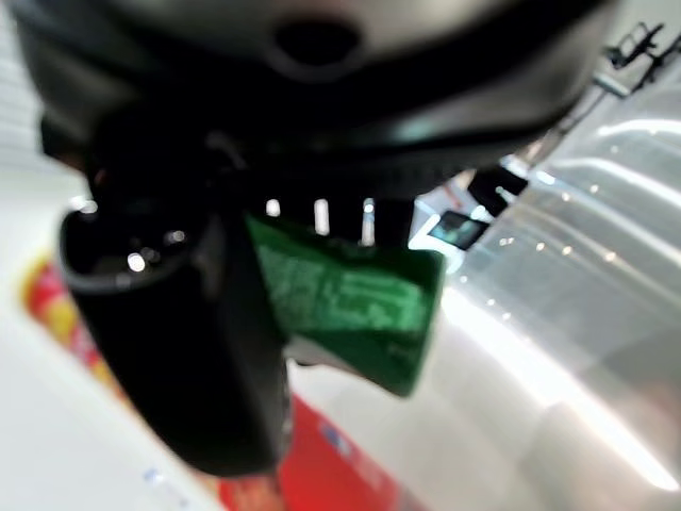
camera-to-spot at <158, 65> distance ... 1.7 inches
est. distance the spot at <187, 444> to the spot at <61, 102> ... 2.4 inches
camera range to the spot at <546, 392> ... 6.3 inches
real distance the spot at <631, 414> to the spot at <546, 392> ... 1.3 inches
